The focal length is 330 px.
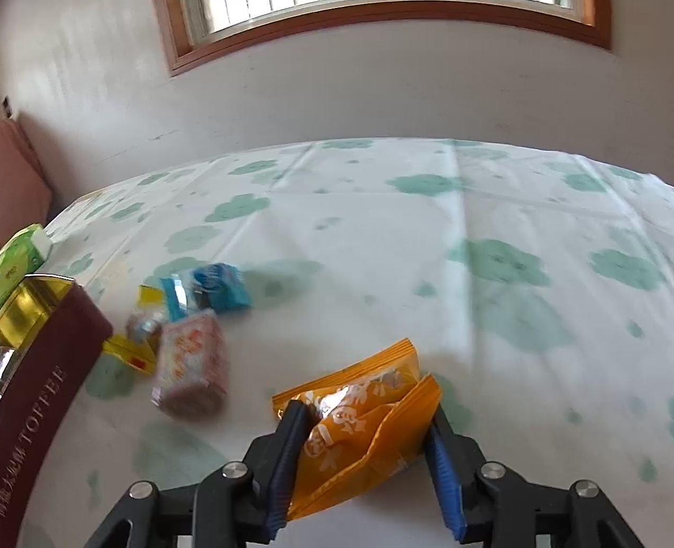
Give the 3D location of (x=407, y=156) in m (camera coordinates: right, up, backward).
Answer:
(0.075, 0.133, -0.341)

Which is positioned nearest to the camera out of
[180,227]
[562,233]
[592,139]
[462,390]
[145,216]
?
[462,390]

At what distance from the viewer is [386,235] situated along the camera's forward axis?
0.738 feet

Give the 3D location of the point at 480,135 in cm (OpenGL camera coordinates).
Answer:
(44.1, 45.8, -90.5)

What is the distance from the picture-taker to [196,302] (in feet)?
0.582

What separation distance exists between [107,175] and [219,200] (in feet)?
5.488

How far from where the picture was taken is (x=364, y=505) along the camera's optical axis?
3.82 inches

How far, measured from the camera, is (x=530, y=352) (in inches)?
5.26

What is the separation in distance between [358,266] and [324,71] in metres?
0.977

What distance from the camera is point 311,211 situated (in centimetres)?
26.9

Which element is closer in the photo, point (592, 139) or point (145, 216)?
point (145, 216)

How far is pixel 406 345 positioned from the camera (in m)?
0.136

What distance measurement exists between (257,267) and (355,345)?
0.099 m

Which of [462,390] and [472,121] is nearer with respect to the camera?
[462,390]

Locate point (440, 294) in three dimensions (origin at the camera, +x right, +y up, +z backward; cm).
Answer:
(5.6, -1.1, -17.3)

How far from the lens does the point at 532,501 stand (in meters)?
0.051

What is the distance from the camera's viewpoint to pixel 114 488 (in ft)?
0.358

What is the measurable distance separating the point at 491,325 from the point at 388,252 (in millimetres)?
83

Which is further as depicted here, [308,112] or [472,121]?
[308,112]

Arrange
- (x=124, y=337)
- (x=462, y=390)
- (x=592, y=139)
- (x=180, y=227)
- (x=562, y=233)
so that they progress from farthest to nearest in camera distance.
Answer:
(x=592, y=139)
(x=180, y=227)
(x=562, y=233)
(x=124, y=337)
(x=462, y=390)

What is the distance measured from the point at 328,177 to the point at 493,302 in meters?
0.213

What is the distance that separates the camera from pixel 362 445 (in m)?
0.086

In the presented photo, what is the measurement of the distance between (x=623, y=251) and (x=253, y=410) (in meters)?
0.274
